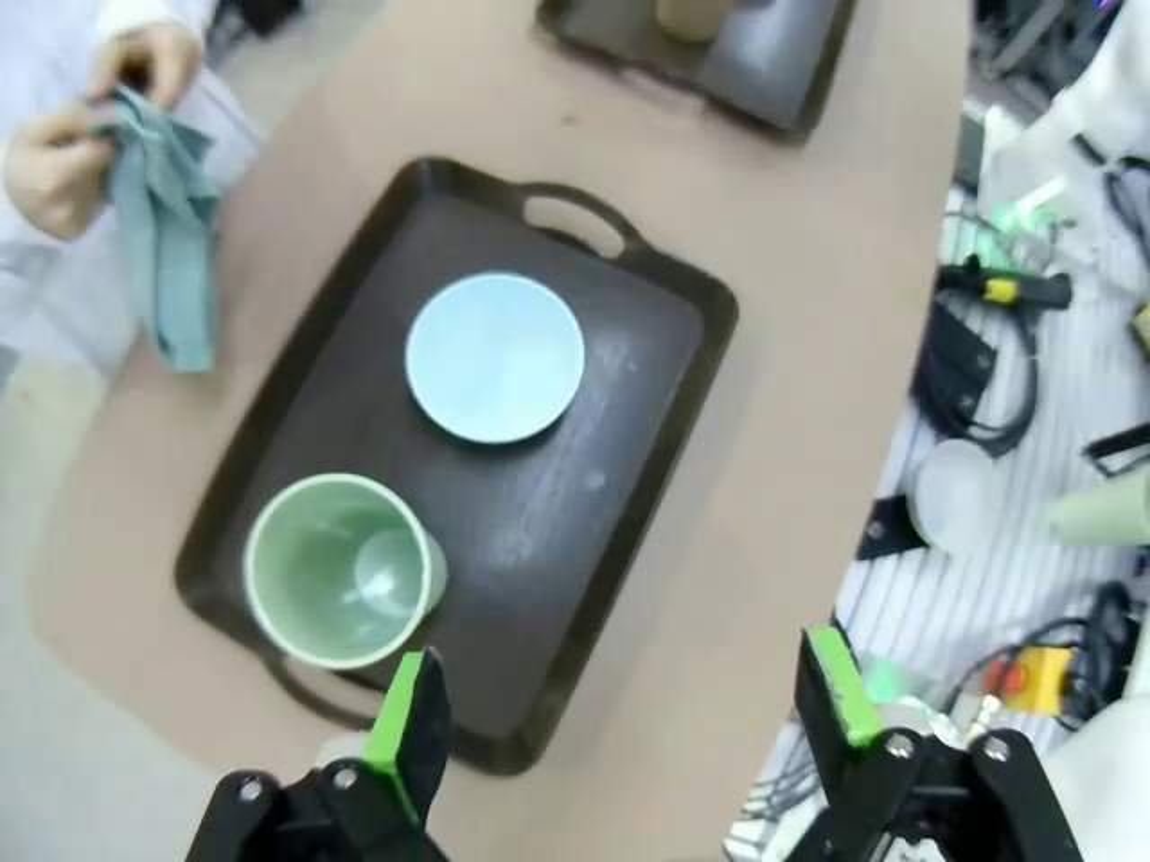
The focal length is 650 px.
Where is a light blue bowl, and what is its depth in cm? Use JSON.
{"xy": [496, 360], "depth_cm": 41.4}
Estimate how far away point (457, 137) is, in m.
0.512
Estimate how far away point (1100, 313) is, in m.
0.720
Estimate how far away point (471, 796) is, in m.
0.408
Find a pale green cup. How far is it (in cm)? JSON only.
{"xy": [345, 573], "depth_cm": 41.1}
